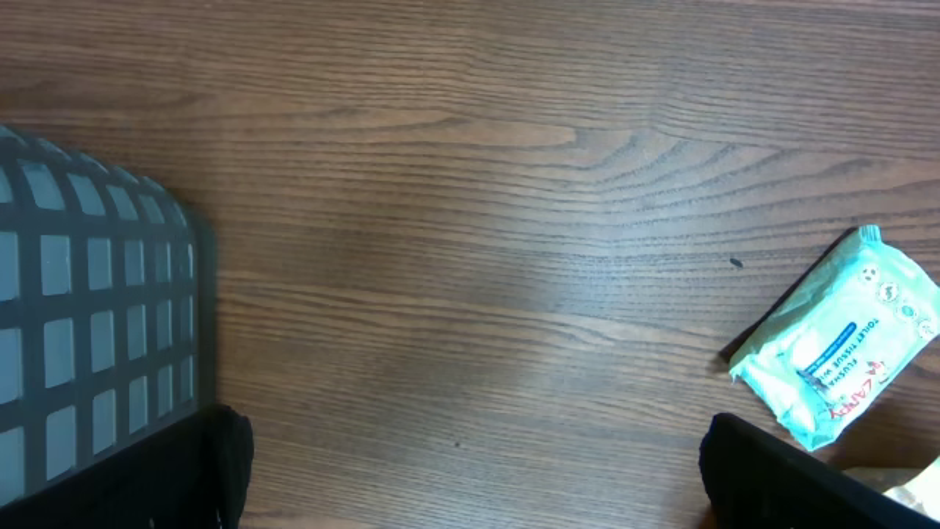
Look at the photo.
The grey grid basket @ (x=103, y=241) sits 21 centimetres from the gripper's fingertips.
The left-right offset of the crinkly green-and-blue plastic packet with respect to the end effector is 21 centimetres to the right.
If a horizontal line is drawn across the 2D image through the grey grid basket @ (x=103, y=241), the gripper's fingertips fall below it.
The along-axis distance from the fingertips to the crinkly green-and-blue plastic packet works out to 16 centimetres.
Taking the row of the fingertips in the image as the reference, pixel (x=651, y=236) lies above it.
